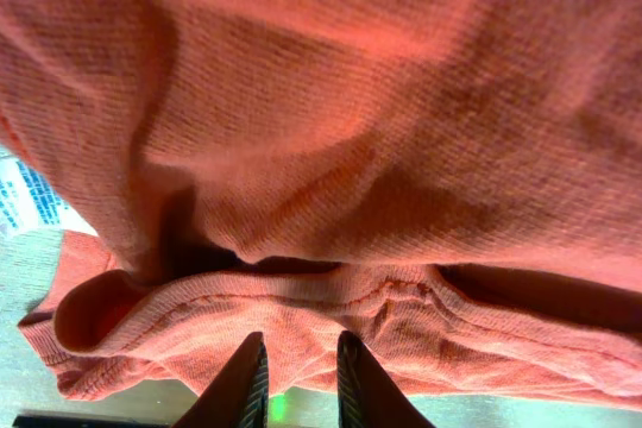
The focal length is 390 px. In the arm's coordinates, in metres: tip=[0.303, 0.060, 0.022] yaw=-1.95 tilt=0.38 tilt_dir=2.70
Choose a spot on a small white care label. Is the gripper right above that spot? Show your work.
Small white care label: at (14, 195)
Going straight down, the gripper lands at: (305, 276)
Gap right in the image ~ -0.078 m
Gap up in the image ~ 0.021 m
Image right, in the arm's axes = (cos(yaw), sin(yaw)) = (cos(-1.95), sin(-1.95)) = (-0.370, -0.929)
Image up, in the arm's axes = (-sin(yaw), cos(yaw)) = (0.929, -0.370)
Move = gap right * image right + gap up * image up = -0.078 * (-0.370, -0.929) + 0.021 * (0.929, -0.370) = (0.048, 0.065) m
New position = tip + move = (0.303, 0.060) + (0.048, 0.065) = (0.351, 0.125) m
Length of the move = sqrt(0.048**2 + 0.065**2) = 0.081 m
Lined up (within 0.02 m)? 0.081 >= 0.02, so no
